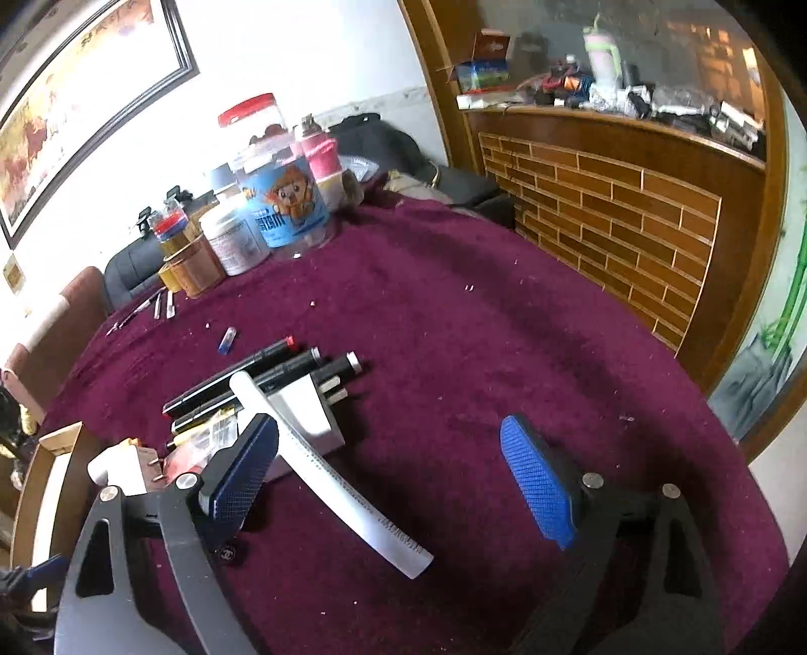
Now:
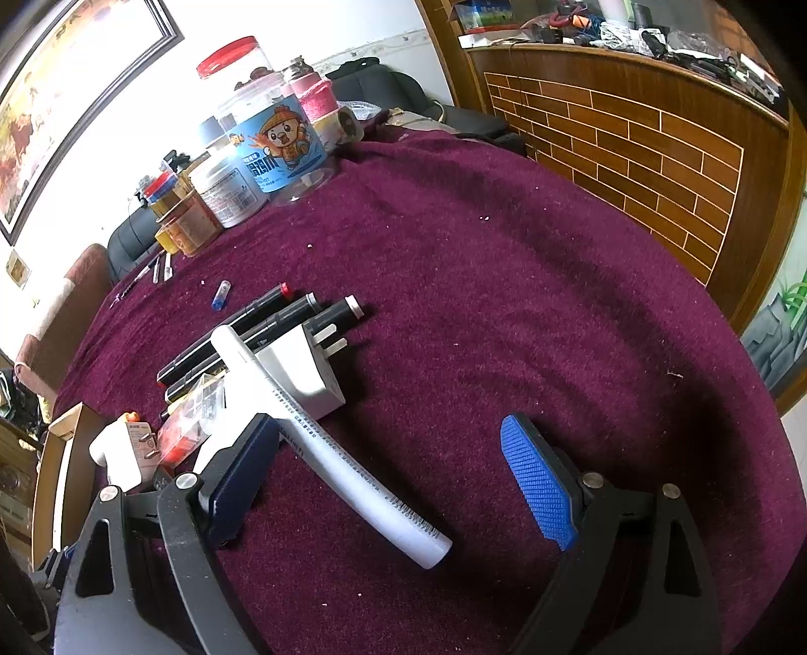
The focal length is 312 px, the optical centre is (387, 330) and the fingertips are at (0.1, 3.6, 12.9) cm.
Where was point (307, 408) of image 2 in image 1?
[313, 444]
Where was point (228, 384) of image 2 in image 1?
[239, 419]
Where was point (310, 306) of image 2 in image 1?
[314, 359]
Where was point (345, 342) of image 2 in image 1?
[346, 393]
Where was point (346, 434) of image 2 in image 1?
[344, 467]
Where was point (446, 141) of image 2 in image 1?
[439, 213]
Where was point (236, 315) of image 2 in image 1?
[245, 361]
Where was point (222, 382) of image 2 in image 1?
[234, 418]
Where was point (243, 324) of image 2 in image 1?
[251, 370]
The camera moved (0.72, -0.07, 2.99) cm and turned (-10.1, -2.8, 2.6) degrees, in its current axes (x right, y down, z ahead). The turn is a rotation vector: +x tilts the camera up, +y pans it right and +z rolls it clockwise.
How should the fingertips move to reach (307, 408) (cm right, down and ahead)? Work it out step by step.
Match in image 1: (313, 444)
Lens distortion: small
Without the rotation = (313, 444) rotated by (10.1, 2.8, -2.6) degrees = (336, 387)
Disparity in x = 336 − 307 = 29 px
Pixels from centre = 336 − 387 = -51 px
Depth = (focal length × move right − pixels from centre × move ahead) ÷ disparity = (312 × 0.72 − (-51) × 2.99) ÷ 29 = (224.64 − (-152.49)) ÷ 29 = 377.13 ÷ 29 = 13.0 cm
Right of the camera ≈ -3.5 cm
Down from the camera ≈ 3.4 cm
Offset = (right, down, depth) − fingertips = (-3.5, 3.4, 13.0) − (0.1, 3.6, 12.9) = (-3.6, -0.2, 0.1) cm
Between the fingers? maybe
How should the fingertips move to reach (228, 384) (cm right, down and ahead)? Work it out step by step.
Match in image 1: (239, 419)
Lens distortion: large, but it mostly cancels out here
Without the rotation = (239, 419) rotated by (10.1, 2.8, -2.6) degrees = (265, 366)
Disparity in x = 265 − 228 = 37 px
Pixels from centre = 265 − 387 = -122 px
Depth = (focal length × move right − pixels from centre × move ahead) ÷ disparity = (312 × 0.72 − (-122) × 2.99) ÷ 37 = (224.64 − (-364.78)) ÷ 37 = 589.42 ÷ 37 = 15.9 cm
Right of the camera ≈ -9.0 cm
Down from the camera ≈ 3.0 cm
Offset = (right, down, depth) − fingertips = (-9.0, 3.0, 15.9) − (0.1, 3.6, 12.9) = (-9.1, -0.6, 3.0) cm
Between the fingers? no
